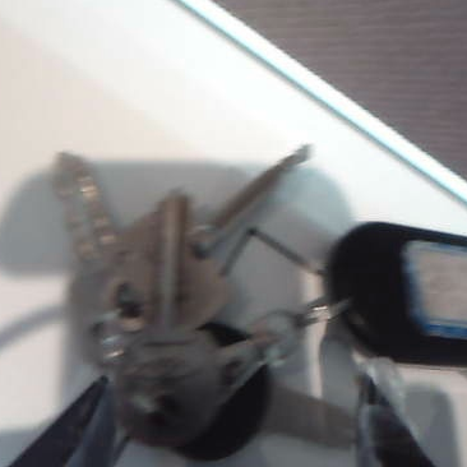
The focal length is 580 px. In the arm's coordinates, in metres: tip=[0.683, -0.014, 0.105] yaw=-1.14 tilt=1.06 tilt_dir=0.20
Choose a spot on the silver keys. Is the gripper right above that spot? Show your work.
Silver keys: at (166, 277)
Spot straight below the gripper: (199, 396)
Offset right in the picture ≈ -0.008 m
Offset up in the picture ≈ 0.027 m
Picture right, in the arm's axes = (cos(yaw), sin(yaw)) = (cos(-1.14), sin(-1.14)) = (0.418, -0.909)
Picture up, in the arm's axes = (-sin(yaw), cos(yaw)) = (0.909, 0.418)
Move = offset right × picture right + offset up × picture up = -0.008 × (0.418, -0.909) + 0.027 × (0.909, 0.418) = (0.021, 0.019) m
Target = tip + move = (0.683, -0.014) + (0.021, 0.019) = (0.704, 0.005) m
Distance to move = √(0.021² + 0.019²) = 0.028 m
Lined up (within 0.02 m)? 0.028 ≥ 0.02, so no
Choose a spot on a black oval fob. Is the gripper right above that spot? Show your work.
Black oval fob: at (447, 295)
Spot straight below the gripper: (199, 396)
Offset right in the picture ≈ 0.062 m
Offset up in the picture ≈ 0.028 m
Picture right, in the arm's axes = (cos(yaw), sin(yaw)) = (cos(-1.14), sin(-1.14)) = (0.418, -0.909)
Picture up, in the arm's axes = (-sin(yaw), cos(yaw)) = (0.909, 0.418)
Move = offset right × picture right + offset up × picture up = 0.062 × (0.418, -0.909) + 0.028 × (0.909, 0.418) = (0.051, -0.045) m
Target = tip + move = (0.683, -0.014) + (0.051, -0.045) = (0.734, -0.059) m
Distance to move = √(0.051² + (-0.045)²) = 0.068 m
Lined up (within 0.02 m)? 0.068 ≥ 0.02, so no
